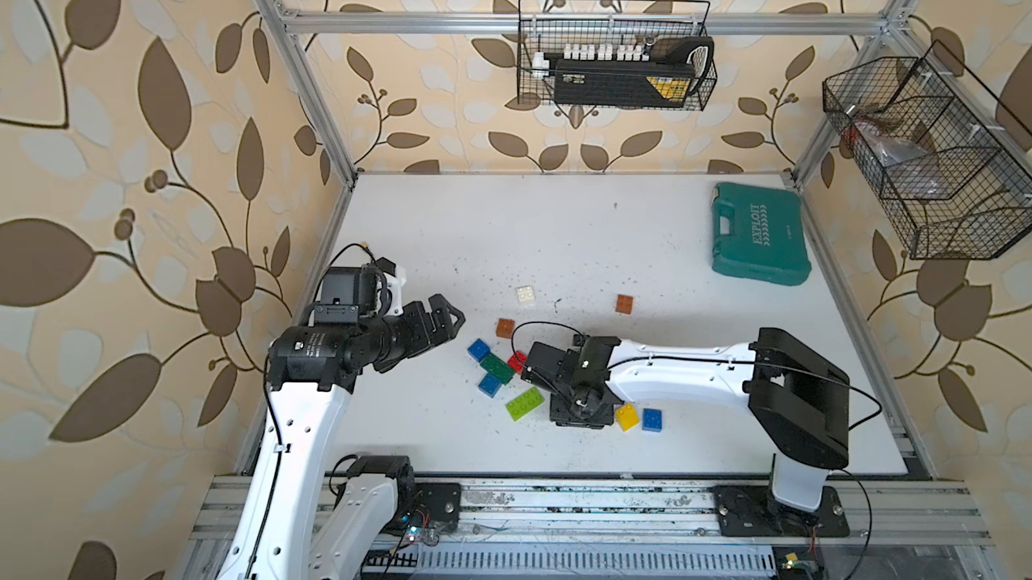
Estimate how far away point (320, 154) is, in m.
1.154
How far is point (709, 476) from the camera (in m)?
0.802
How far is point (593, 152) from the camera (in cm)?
120.7
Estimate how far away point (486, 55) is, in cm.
100.6
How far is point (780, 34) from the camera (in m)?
0.968
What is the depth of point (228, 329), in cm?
83.3
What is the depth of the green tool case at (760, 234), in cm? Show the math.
Real size ≈ 20.8 cm
Opposite edges: (713, 234), (806, 234)
Apparent size = 806 - 713 = 93 px
Focal length ≈ 470 px
Depth = focal length · real size / apparent size = 470 · 20.8 / 93 = 105.1 cm
